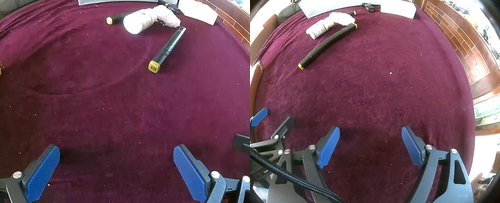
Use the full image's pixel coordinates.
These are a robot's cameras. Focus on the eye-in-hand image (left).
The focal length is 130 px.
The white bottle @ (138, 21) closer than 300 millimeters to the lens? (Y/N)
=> Y.
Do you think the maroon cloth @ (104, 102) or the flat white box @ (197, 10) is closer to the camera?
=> The maroon cloth is in front.
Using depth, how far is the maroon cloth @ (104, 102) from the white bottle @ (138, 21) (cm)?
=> roughly 13.8 centimeters
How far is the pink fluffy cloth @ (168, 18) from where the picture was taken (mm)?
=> 194 millimeters or so.
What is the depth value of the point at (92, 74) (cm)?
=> It's roughly 14.7 centimeters from the lens.
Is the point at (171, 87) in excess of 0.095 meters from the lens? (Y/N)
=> Y.
